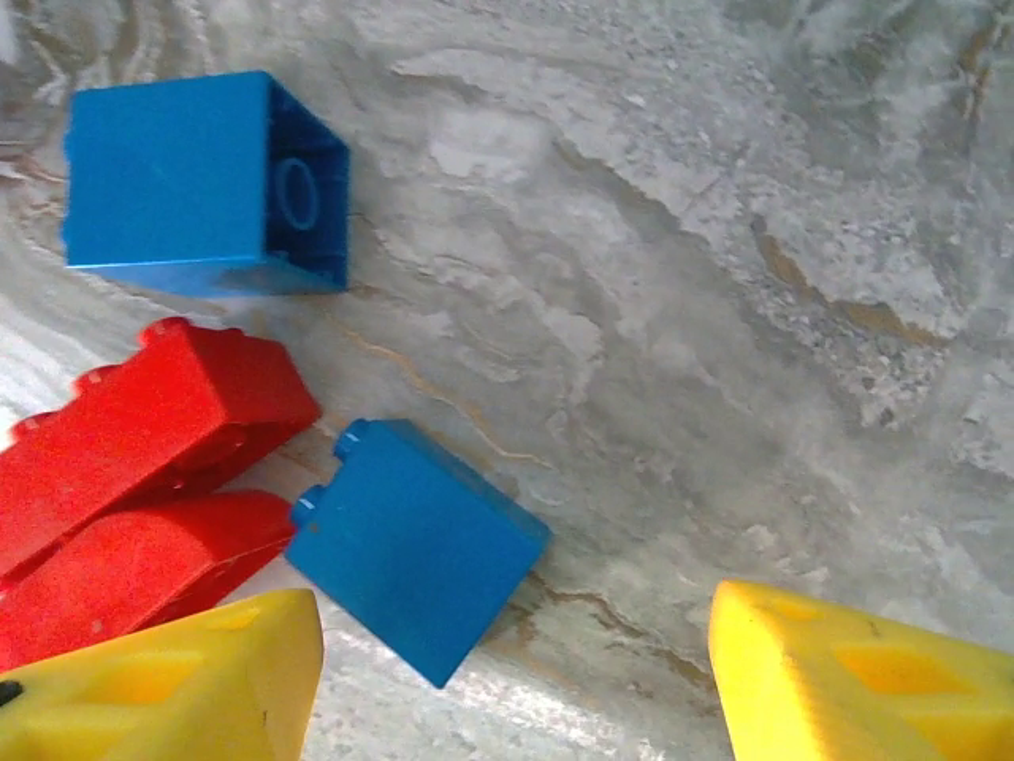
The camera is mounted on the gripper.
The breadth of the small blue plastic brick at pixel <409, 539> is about 3.7 centimetres.
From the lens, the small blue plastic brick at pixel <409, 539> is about 10.9 centimetres away.
